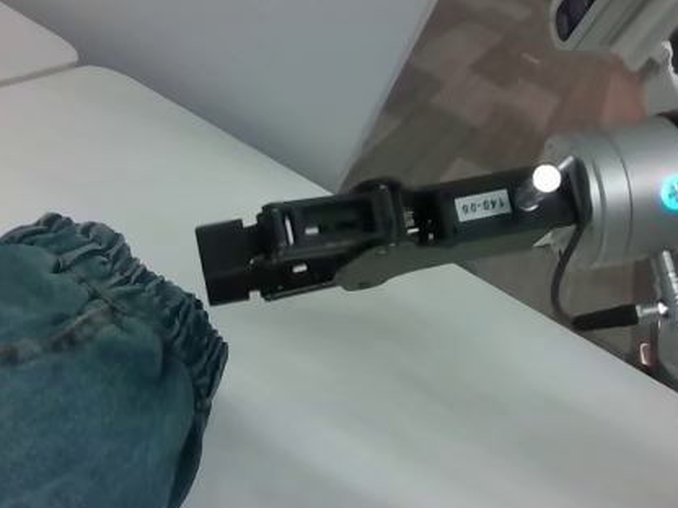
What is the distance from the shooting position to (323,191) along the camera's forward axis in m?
0.673

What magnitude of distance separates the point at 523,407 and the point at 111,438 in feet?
0.936

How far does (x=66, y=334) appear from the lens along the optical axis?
1.094 feet

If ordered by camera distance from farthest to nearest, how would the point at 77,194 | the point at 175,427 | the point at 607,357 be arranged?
the point at 607,357, the point at 77,194, the point at 175,427

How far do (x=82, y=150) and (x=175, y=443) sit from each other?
11.10 inches

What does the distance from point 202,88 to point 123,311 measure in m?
0.379

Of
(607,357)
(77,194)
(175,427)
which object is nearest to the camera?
(175,427)

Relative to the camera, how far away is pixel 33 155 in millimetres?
533

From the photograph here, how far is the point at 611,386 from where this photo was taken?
0.603m

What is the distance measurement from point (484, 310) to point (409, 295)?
0.057 meters

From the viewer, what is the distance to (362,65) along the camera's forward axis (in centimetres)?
67.7

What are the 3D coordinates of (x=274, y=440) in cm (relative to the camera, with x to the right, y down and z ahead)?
(-2.7, 7.8, 41.3)

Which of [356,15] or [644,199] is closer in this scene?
[644,199]

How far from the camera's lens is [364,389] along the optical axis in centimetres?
47.8

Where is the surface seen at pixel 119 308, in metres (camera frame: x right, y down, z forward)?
(-0.080, 0.020, 0.358)

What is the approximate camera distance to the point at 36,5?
2.357 ft

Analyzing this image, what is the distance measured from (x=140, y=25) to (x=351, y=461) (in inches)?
15.85

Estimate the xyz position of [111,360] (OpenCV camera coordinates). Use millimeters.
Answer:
(-78, 36, 334)

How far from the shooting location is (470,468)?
1.515ft

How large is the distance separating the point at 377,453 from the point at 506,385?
5.25 inches

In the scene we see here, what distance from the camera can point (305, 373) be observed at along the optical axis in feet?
1.534

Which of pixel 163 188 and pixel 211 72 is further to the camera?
pixel 211 72

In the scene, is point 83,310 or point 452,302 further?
point 452,302
